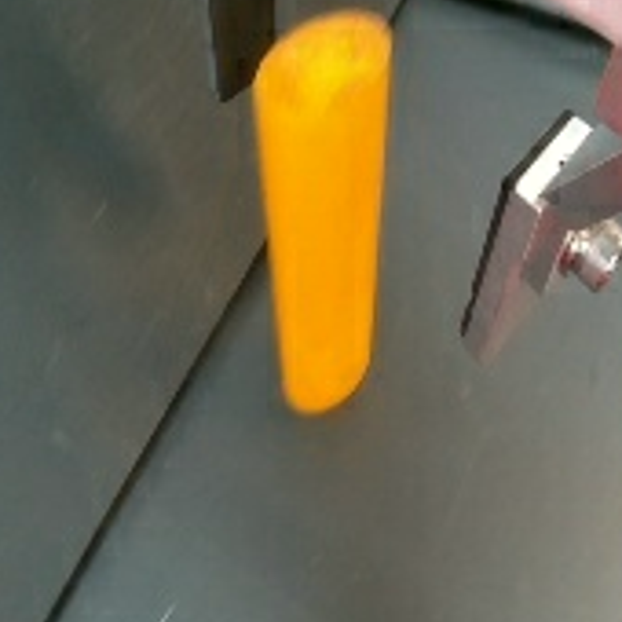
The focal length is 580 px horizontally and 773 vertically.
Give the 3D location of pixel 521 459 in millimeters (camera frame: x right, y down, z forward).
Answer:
(71, 38, 193)

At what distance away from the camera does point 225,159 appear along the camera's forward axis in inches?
8.67

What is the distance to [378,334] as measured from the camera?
0.218m

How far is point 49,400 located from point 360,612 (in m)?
0.105

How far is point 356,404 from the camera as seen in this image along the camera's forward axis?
205 millimetres

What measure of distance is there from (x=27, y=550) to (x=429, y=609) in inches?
4.69

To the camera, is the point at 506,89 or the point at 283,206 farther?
the point at 506,89

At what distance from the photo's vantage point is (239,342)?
0.718 ft

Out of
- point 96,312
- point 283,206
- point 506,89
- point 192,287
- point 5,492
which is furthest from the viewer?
point 506,89

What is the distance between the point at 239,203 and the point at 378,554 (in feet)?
0.361

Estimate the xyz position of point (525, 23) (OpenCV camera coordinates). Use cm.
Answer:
(11.5, -11.6, 30.2)

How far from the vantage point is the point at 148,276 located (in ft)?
0.646

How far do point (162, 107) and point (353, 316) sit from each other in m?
0.091

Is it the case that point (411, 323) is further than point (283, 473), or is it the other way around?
point (411, 323)

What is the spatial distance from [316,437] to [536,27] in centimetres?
21.3

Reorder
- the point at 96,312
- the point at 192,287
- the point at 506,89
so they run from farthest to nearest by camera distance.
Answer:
the point at 506,89
the point at 192,287
the point at 96,312

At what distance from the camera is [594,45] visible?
0.292 meters

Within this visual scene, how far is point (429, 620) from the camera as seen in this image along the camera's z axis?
0.172 m

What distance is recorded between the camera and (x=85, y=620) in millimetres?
175

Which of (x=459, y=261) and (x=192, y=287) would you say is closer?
(x=192, y=287)

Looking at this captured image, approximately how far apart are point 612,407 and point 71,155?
0.638 ft

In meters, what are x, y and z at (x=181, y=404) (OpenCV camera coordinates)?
(-0.047, 0.025, 0.208)

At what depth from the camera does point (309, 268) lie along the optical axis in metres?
0.155
